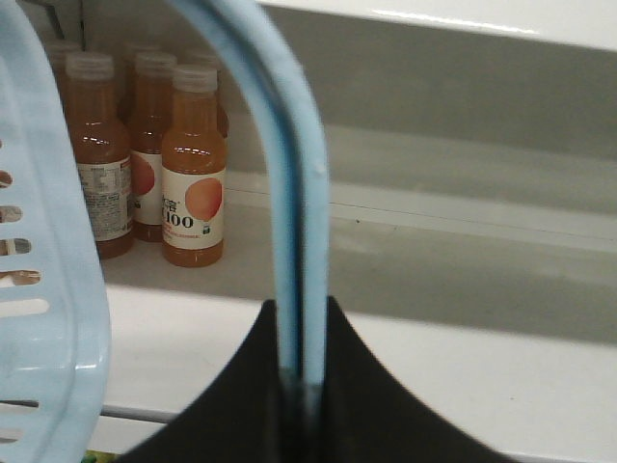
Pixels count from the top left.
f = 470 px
Estimate the camera's range to the basket handle at x=290, y=193. (Unit: mm)
88mm
Please compute the straight-line distance between the surface at x=283, y=216 and the basket handle at x=290, y=193. (Unit: mm)
5mm
Between the surface at x=13, y=78 and the surface at x=306, y=357, which is further from where the shot was taken?
The surface at x=13, y=78
the depth at the surface at x=394, y=389? (Unit: mm)
74mm
Between the surface at x=394, y=389 and the surface at x=302, y=440, how far is it? (Unit: mm)
23mm
How far away does the surface at x=302, y=440 sit from the point where this was shot? (Unit: mm)
87mm
